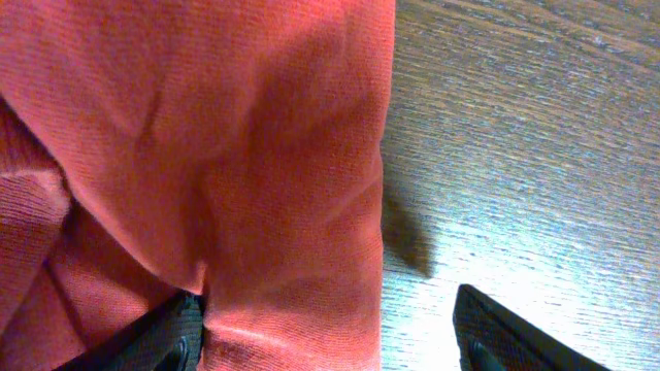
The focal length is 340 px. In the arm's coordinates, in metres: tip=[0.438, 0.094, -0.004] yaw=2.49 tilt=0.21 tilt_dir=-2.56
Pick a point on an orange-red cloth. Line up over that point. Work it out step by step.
Orange-red cloth: pixel (206, 155)
Where the gripper would land: (327, 304)
Error right in the picture ≈ -0.028 m
Error up in the picture ≈ 0.044 m
Picture right, in the arm's axes = (cos(yaw), sin(yaw)) = (cos(2.49), sin(2.49)) = (-0.795, 0.606)
Picture up, in the arm's axes = (-sin(yaw), cos(yaw)) = (-0.606, -0.795)
Move = error right × picture right + error up × picture up = -0.028 × (-0.795, 0.606) + 0.044 × (-0.606, -0.795) = (-0.004, -0.052) m
New position = tip + move = (0.438, 0.094) + (-0.004, -0.052) = (0.434, 0.042) m
Length of the move = √((-0.004)² + (-0.052)²) = 0.052 m
Lined up to begin with (within 0.02 m)? 0.052 ≥ 0.02, so no
